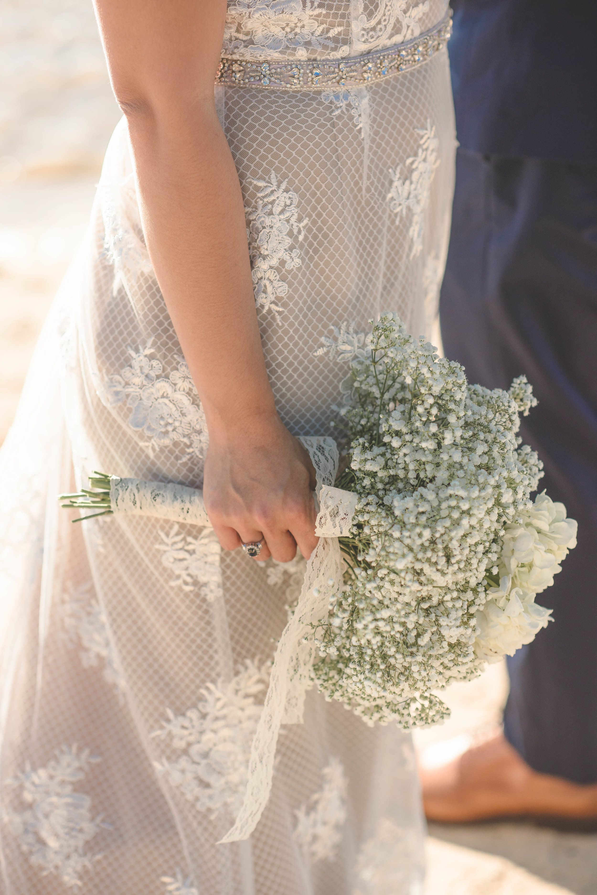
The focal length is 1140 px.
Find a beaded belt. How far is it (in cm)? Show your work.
Pixel: (334, 67)
Edges: (217, 83), (443, 47)
Size in the image = sqrt((443 - 217)^2 + (83 - 47)^2) = 229 px
Real size: about 17.7 cm
Distance from the camera = focal length * real size / size in the image = 1140 * 17.7 / 229 = 88.1 cm
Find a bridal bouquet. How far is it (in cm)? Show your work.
Pixel: (411, 532)
Edges: (393, 719), (429, 346)
Size in the image = sqrt((429 - 393)^2 + (719 - 346)^2) = 375 px
Real size: about 28.5 cm
Distance from the camera = focal length * real size / size in the image = 1140 * 28.5 / 375 = 86.6 cm
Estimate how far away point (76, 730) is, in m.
1.00
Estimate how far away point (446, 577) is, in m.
0.83
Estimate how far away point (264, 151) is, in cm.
86.5
